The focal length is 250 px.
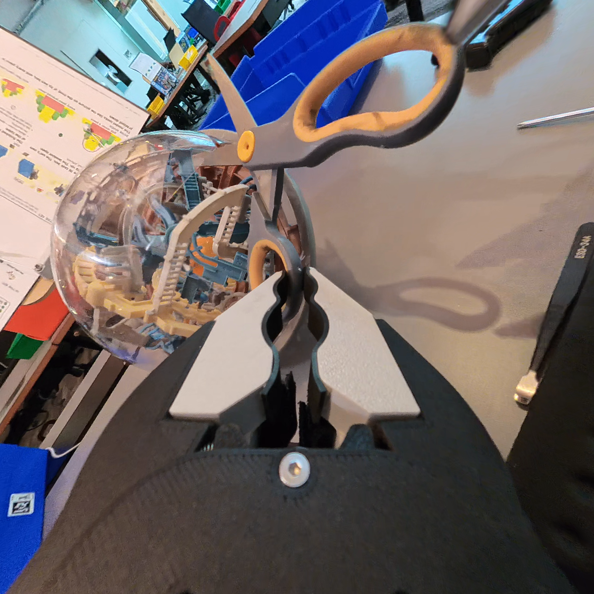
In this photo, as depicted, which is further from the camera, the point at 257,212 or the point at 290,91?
the point at 290,91

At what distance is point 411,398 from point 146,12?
794.1 centimetres

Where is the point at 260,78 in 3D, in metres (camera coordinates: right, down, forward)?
(-0.079, -0.473, 0.539)

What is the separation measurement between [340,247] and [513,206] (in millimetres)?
144

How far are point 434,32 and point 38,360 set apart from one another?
2.025 m

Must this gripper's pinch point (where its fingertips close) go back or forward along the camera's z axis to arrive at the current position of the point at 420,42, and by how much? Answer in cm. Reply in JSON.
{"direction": "back", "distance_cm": 7.4}

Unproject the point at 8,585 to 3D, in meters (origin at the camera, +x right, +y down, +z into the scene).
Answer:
(-0.370, 0.370, 0.320)

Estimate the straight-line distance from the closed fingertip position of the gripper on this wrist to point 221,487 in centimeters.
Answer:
11.8

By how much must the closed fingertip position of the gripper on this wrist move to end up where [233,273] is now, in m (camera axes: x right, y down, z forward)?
(-0.044, -0.001, 0.020)

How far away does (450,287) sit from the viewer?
18.9cm

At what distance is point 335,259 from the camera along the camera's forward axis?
0.885ft

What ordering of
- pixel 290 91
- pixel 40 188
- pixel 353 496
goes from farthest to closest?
pixel 40 188 > pixel 290 91 > pixel 353 496

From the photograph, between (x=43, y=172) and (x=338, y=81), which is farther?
(x=43, y=172)

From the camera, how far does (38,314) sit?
53.50 inches

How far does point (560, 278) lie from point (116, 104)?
0.603 m

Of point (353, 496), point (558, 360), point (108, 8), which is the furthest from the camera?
point (108, 8)

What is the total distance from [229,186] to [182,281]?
68 mm

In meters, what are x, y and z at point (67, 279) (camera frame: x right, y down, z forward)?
(-0.154, -0.012, 0.168)

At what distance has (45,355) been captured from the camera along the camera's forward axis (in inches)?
53.31

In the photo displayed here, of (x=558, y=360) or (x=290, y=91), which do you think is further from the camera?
(x=290, y=91)

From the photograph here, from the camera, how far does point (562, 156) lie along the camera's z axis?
18.1 cm

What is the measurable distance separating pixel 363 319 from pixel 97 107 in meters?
0.565

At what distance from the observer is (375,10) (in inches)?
13.82

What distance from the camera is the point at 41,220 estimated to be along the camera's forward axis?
38.9 centimetres

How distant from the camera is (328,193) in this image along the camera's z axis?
1.071ft

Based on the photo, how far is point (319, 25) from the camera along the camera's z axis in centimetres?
41.0

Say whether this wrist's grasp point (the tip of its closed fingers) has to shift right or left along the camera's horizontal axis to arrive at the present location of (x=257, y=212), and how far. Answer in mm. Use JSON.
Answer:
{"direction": "left", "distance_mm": 23}
